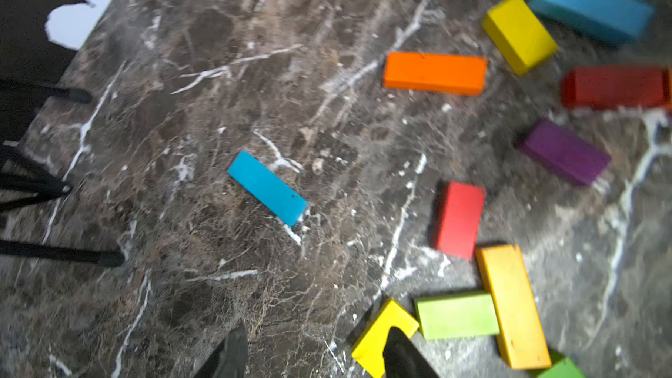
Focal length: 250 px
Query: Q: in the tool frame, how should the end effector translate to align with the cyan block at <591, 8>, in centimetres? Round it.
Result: Right by 25 cm, up by 13 cm
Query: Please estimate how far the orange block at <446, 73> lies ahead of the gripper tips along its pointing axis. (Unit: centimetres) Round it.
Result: 20 cm
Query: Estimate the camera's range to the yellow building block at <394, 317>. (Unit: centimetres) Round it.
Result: 22 cm
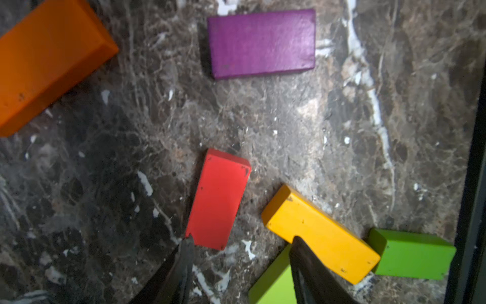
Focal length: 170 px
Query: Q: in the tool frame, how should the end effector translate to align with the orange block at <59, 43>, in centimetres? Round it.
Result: Left by 9 cm, up by 9 cm
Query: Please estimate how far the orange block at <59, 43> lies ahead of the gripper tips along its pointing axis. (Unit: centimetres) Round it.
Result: 4 cm
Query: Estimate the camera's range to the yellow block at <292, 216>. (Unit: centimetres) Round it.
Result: 12 cm
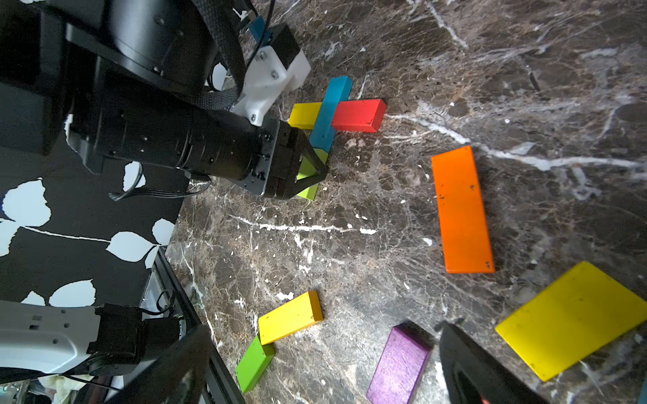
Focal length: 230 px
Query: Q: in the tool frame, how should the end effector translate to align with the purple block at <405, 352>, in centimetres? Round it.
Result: Right by 6 cm, down by 8 cm
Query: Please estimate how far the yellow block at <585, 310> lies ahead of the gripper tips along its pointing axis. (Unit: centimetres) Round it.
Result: 2 cm
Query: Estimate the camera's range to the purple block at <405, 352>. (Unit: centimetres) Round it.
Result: 17 cm
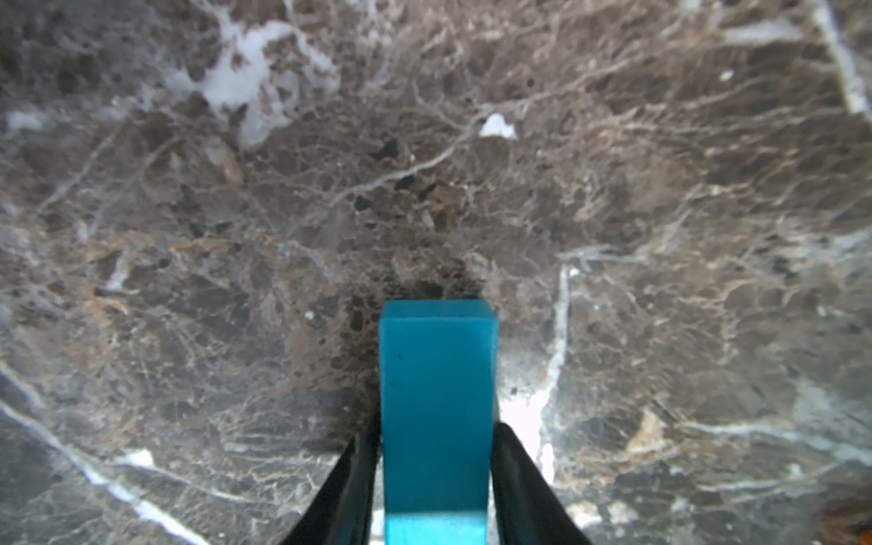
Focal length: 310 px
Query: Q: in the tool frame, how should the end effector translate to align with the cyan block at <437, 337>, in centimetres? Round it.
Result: Right by 0 cm, up by 4 cm
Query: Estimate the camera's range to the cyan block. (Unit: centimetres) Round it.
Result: 8 cm
